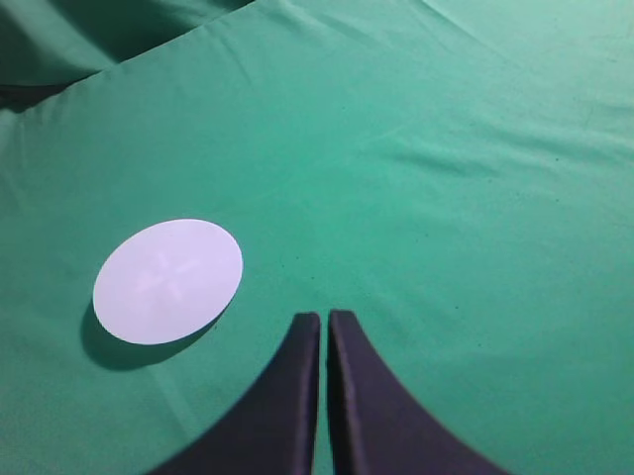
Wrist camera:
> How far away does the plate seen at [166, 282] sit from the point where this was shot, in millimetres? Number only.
387
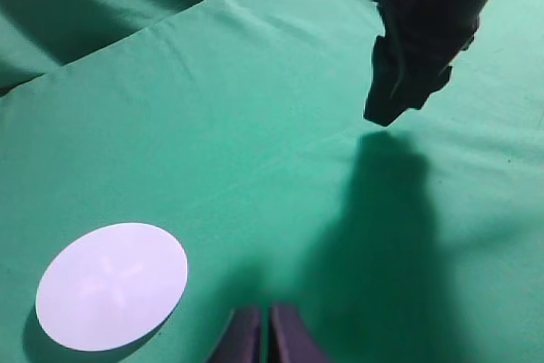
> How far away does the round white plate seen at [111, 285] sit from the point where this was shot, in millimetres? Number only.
395
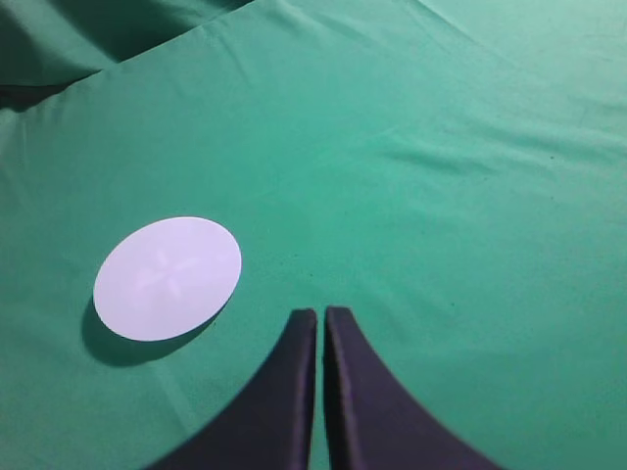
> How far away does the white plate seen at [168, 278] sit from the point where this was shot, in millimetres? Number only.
388
